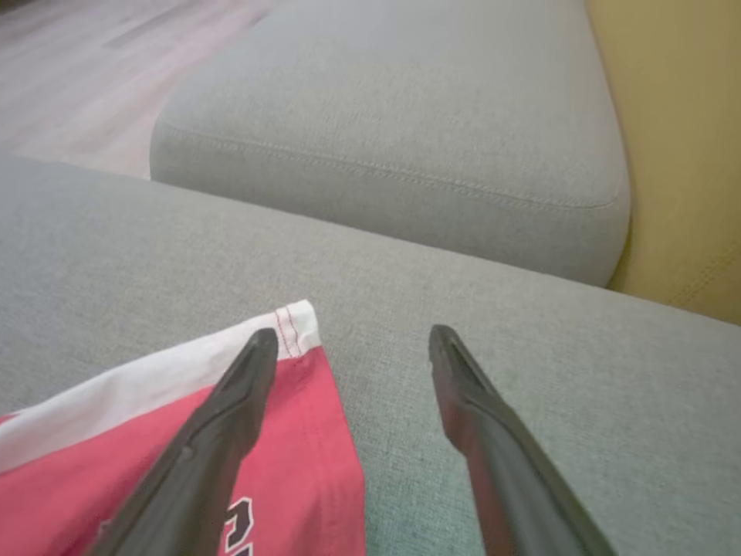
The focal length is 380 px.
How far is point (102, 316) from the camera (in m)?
0.208
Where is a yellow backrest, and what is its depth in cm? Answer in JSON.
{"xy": [722, 66], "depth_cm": 32.9}
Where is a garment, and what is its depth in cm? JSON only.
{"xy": [12, 483], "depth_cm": 12.4}
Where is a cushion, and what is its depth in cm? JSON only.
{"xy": [404, 118], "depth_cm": 39.5}
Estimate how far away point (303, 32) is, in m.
0.522
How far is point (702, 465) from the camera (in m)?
0.162
